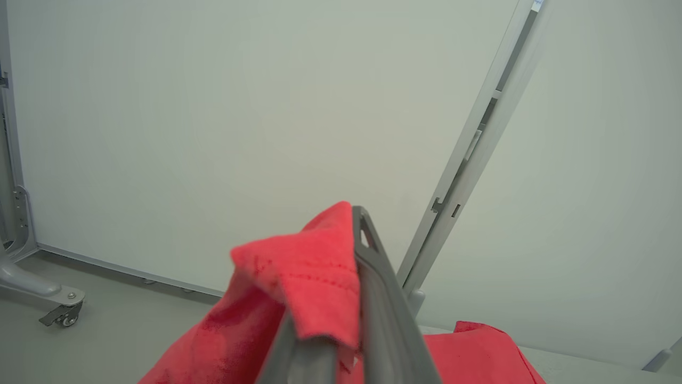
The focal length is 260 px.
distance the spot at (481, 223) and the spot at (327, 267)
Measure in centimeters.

66.1 centimeters

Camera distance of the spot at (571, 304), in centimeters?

72.4 centimeters

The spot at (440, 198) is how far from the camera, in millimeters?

616 millimeters

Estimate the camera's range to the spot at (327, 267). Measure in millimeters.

76 millimeters

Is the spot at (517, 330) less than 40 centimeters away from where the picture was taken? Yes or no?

no

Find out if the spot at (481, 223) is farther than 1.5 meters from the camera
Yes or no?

no

